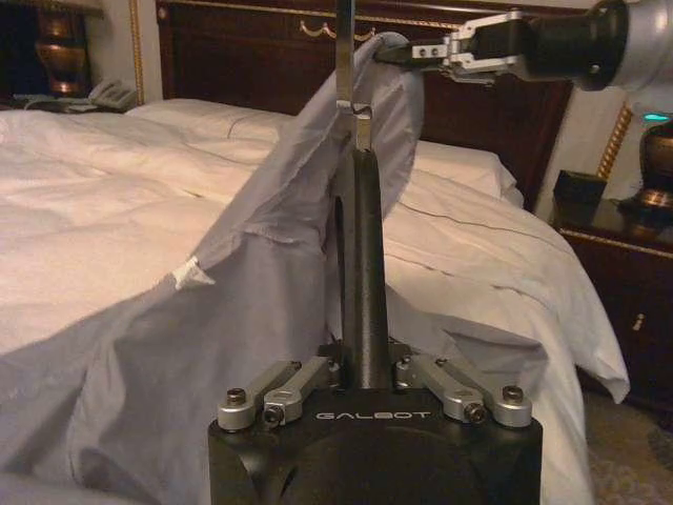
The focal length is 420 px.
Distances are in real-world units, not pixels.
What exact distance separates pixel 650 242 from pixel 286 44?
63.45 inches

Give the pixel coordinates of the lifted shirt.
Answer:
[264,305]

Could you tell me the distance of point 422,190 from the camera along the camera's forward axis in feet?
3.43

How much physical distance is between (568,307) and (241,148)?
92.8 centimetres

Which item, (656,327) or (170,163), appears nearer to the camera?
(170,163)

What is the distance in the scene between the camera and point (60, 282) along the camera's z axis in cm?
59.9

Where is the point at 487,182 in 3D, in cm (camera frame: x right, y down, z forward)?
(47.8, -24.1, 132.6)

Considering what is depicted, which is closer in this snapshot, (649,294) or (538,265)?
(538,265)

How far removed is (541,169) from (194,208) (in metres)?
1.39

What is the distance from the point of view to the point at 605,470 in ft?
3.78

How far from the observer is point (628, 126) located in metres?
1.53

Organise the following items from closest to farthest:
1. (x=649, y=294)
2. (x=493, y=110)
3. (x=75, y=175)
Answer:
(x=75, y=175), (x=649, y=294), (x=493, y=110)

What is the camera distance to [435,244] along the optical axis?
2.754 ft

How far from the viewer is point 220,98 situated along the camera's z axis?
210.2 cm

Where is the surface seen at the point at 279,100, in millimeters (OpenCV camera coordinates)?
(-285, -755, 1984)

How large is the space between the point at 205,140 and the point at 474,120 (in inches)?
42.18

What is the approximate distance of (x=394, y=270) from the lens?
763 millimetres

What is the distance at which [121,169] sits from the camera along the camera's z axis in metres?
1.10
